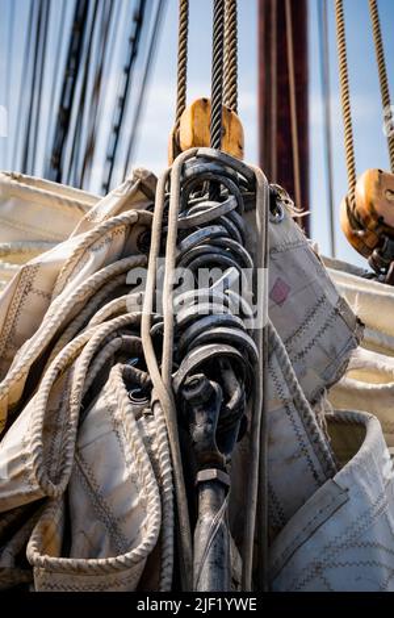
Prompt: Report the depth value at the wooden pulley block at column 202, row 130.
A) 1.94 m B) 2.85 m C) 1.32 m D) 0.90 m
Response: B

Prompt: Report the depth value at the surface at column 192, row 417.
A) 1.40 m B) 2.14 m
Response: B

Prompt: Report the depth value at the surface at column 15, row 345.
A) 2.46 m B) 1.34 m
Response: A

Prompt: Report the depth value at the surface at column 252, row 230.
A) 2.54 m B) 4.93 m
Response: A

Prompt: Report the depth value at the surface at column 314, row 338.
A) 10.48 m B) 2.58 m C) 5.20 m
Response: B

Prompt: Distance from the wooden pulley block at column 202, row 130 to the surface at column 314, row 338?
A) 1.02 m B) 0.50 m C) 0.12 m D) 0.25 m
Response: B

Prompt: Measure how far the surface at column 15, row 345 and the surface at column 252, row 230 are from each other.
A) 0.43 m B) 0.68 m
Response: A

